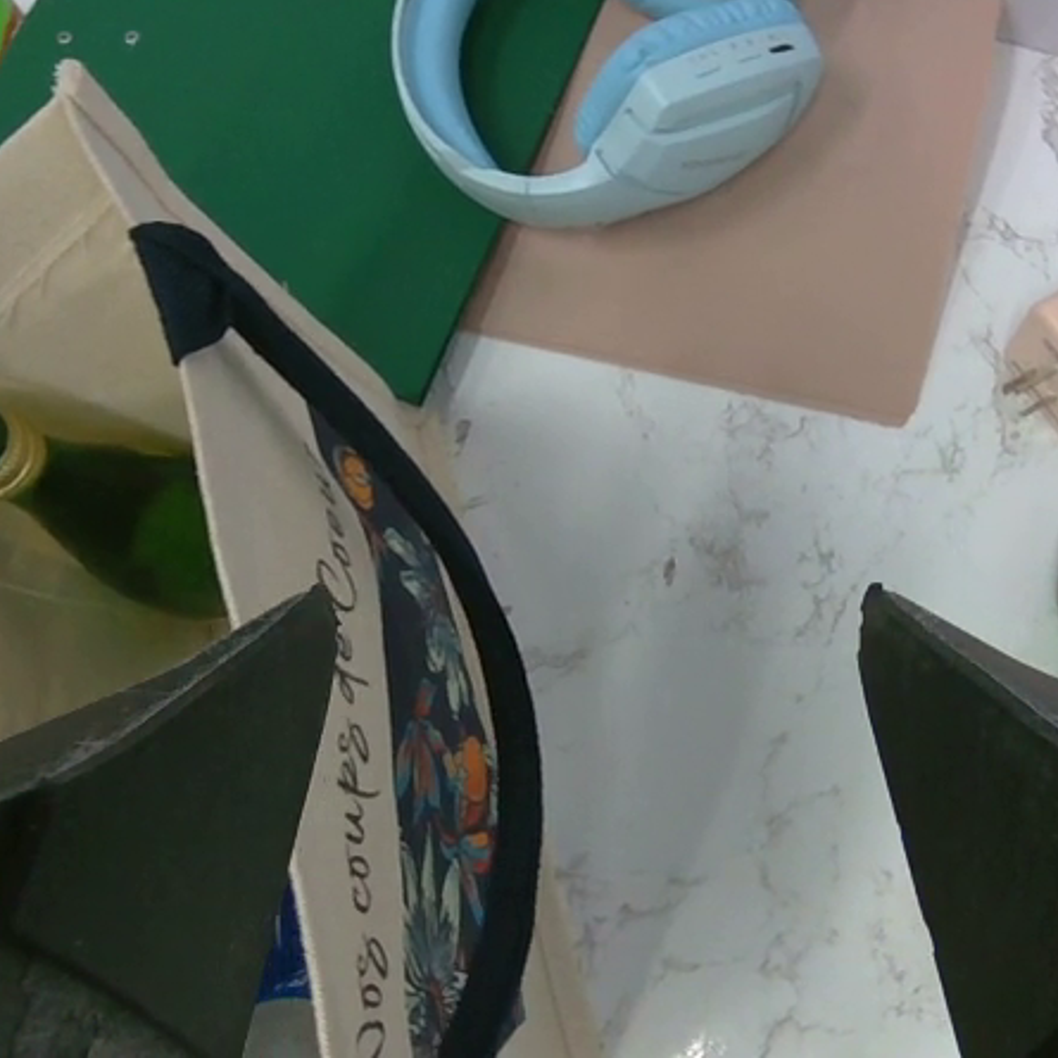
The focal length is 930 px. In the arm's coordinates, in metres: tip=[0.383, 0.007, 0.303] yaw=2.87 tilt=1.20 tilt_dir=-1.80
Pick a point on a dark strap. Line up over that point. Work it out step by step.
Dark strap: at (208, 298)
Where the gripper would land: (667, 743)
Error right in the picture: about -0.094 m
Error up in the picture: about 0.086 m
Picture right, in the arm's axes = (cos(yaw), sin(yaw)) = (cos(2.87), sin(2.87)) = (-0.963, 0.268)
Picture up, in the arm's axes = (-sin(yaw), cos(yaw)) = (-0.268, -0.963)
Move = error right * picture right + error up * picture up = -0.094 * (-0.963, 0.268) + 0.086 * (-0.268, -0.963) = (0.067, -0.108) m
Target = tip + move = (0.383, 0.007) + (0.067, -0.108) = (0.450, -0.101) m
Distance to move = sqrt(0.067^2 + (-0.108)^2) = 0.127 m
Lined up to begin with (within 0.02 m)? 0.127 >= 0.02, so no
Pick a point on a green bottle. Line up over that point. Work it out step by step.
Green bottle: at (122, 509)
Where the gripper would land: (667, 743)
Error right in the picture: about -0.194 m
Error up in the picture: about 0.079 m
Picture right, in the arm's axes = (cos(yaw), sin(yaw)) = (cos(2.87), sin(2.87)) = (-0.963, 0.268)
Picture up, in the arm's axes = (-sin(yaw), cos(yaw)) = (-0.268, -0.963)
Move = error right * picture right + error up * picture up = -0.194 * (-0.963, 0.268) + 0.079 * (-0.268, -0.963) = (0.166, -0.128) m
Target = tip + move = (0.383, 0.007) + (0.166, -0.128) = (0.549, -0.121) m
Distance to move = sqrt(0.166^2 + (-0.128)^2) = 0.210 m
Lined up to begin with (within 0.02 m)? 0.210 >= 0.02, so no
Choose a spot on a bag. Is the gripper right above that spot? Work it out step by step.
Bag: at (70, 296)
Where the gripper would land: (667, 743)
Error right in the picture: about -0.159 m
Error up in the picture: about 0.112 m
Picture right, in the arm's axes = (cos(yaw), sin(yaw)) = (cos(2.87), sin(2.87)) = (-0.963, 0.268)
Picture up, in the arm's axes = (-sin(yaw), cos(yaw)) = (-0.268, -0.963)
Move = error right * picture right + error up * picture up = -0.159 * (-0.963, 0.268) + 0.112 * (-0.268, -0.963) = (0.123, -0.150) m
Target = tip + move = (0.383, 0.007) + (0.123, -0.150) = (0.506, -0.143) m
Distance to move = sqrt(0.123^2 + (-0.150)^2) = 0.194 m
Lined up (within 0.02 m)? 0.194 >= 0.02, so no
